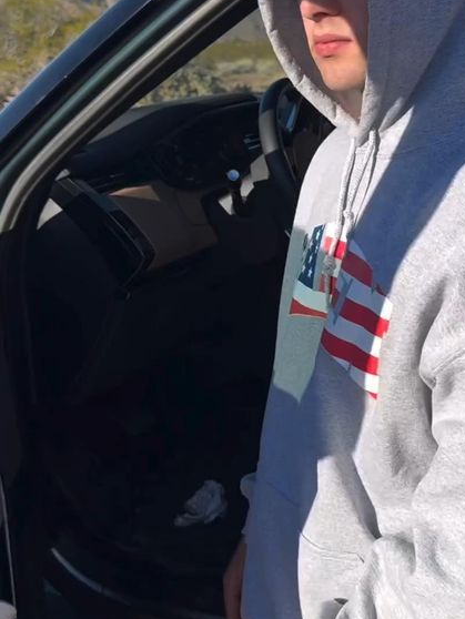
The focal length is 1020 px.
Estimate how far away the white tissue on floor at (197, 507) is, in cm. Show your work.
Endpoints: (220, 483), (177, 528)
True size ≈ 14.1 cm
Apparent size = √((220 − 177)² + (528 − 483)²) = 62 px
Distance from the camera = focal length × true size / apparent size = 1020 × 14.1 / 62 = 232.0 cm
